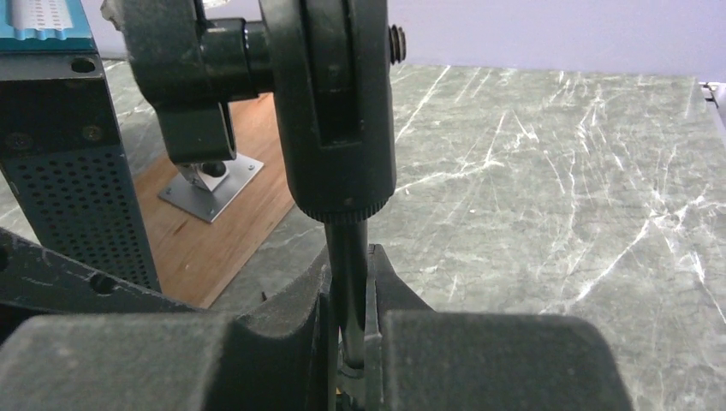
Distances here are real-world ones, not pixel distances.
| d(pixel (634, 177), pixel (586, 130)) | 8.4 centimeters |
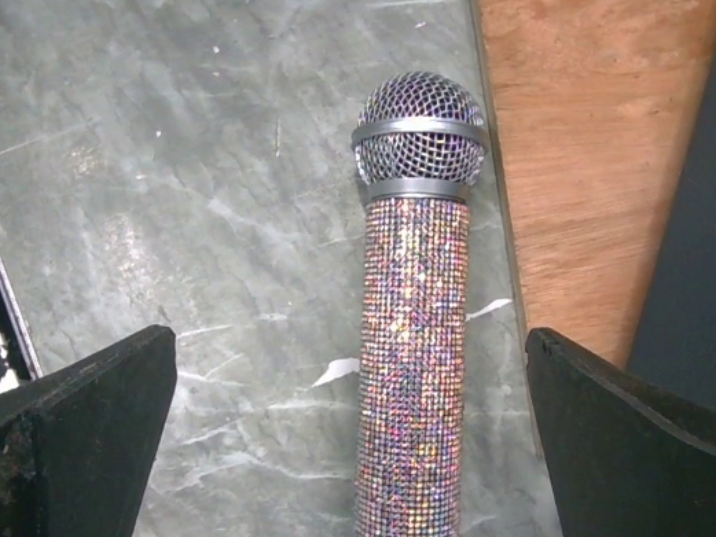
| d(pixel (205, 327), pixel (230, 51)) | 12.0 centimeters |
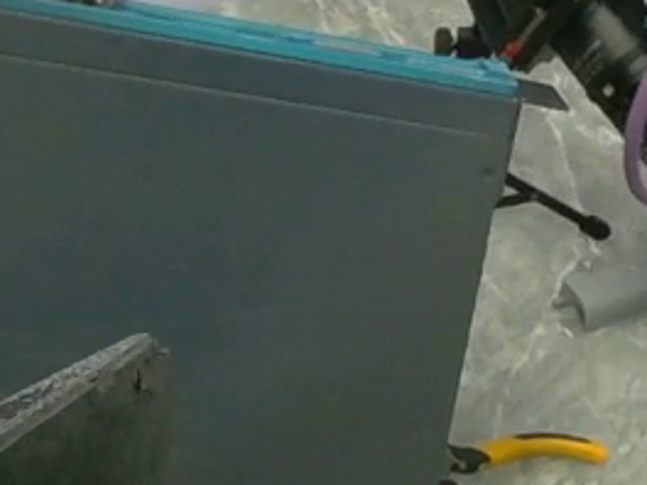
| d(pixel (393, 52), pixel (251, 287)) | 10.6 centimeters |
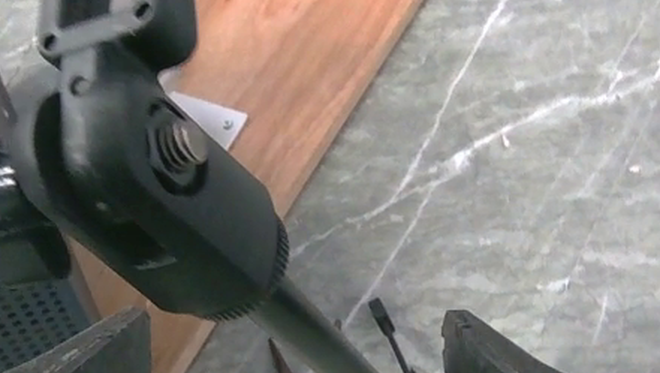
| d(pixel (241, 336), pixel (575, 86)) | 26.5 centimeters |
